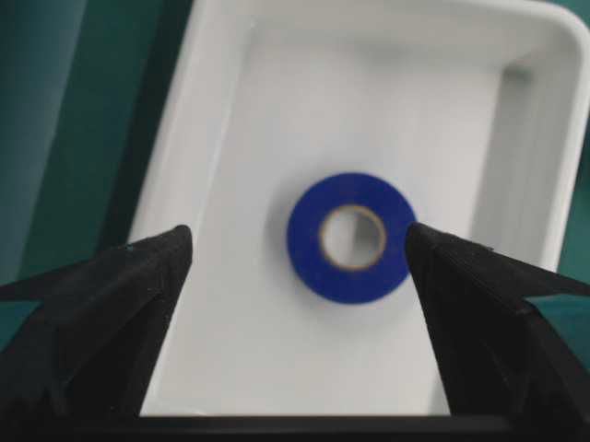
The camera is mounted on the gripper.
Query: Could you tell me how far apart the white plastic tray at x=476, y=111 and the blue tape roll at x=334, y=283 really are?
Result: Somewhere around 135 mm.
